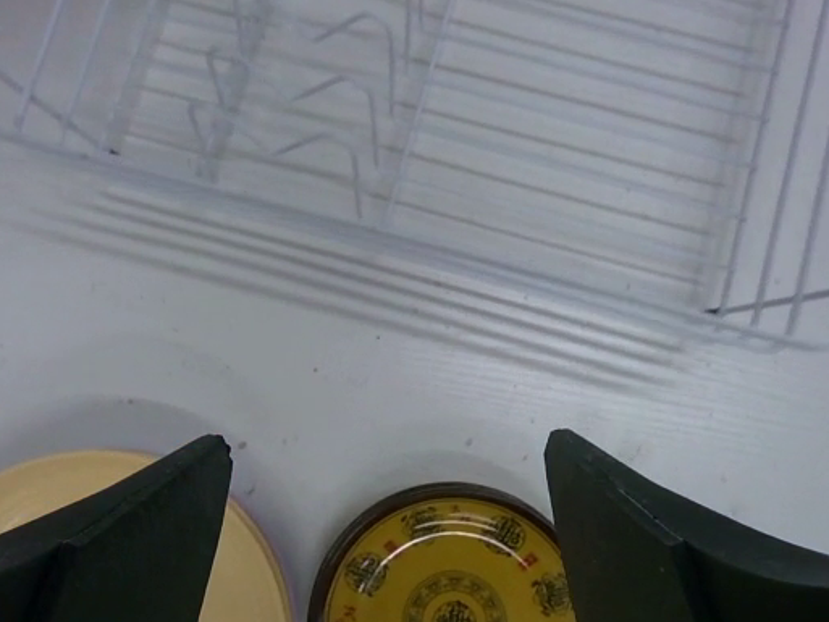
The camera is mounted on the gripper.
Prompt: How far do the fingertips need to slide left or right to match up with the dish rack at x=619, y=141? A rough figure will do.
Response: Right: 5 inches.

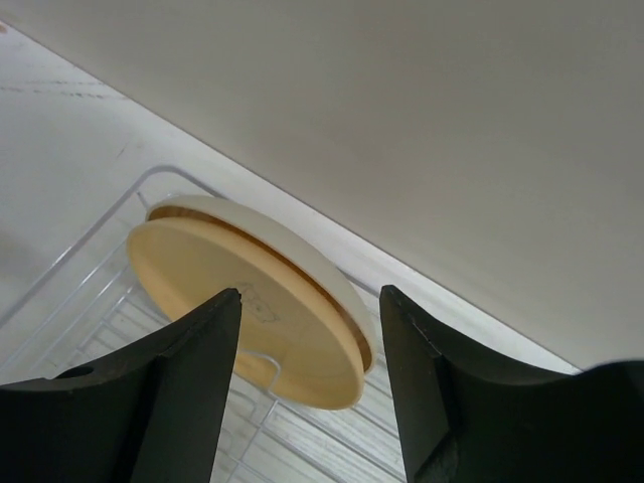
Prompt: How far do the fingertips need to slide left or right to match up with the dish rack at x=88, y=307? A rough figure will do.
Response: Left: 9 inches.

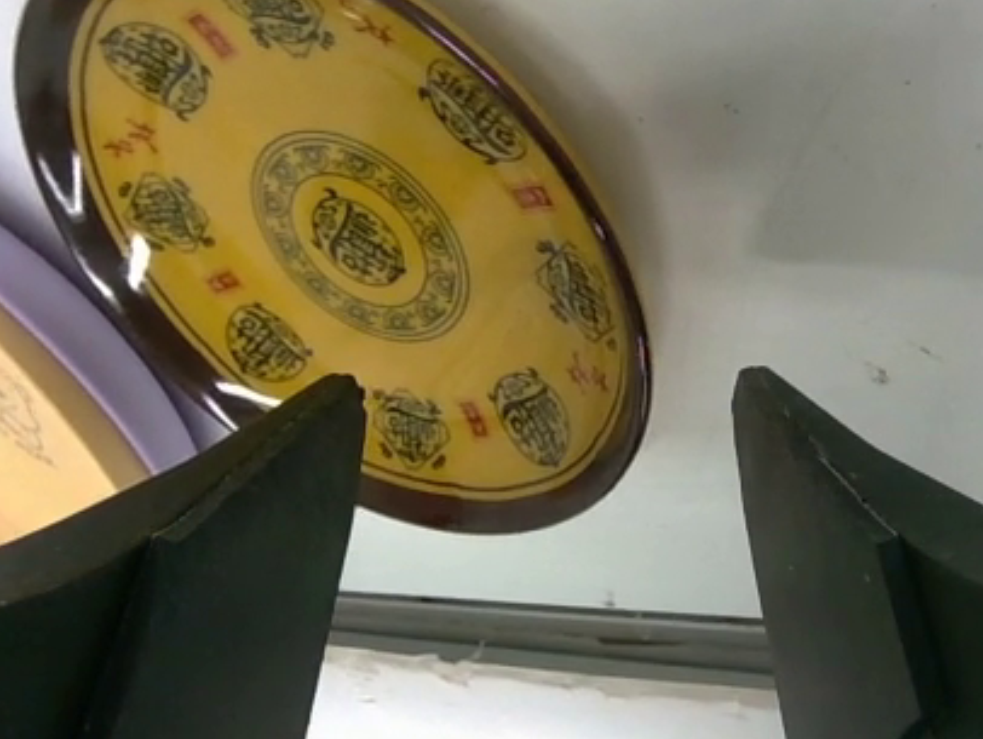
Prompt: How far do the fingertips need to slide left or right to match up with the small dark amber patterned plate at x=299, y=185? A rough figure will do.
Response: Left: 2 inches.

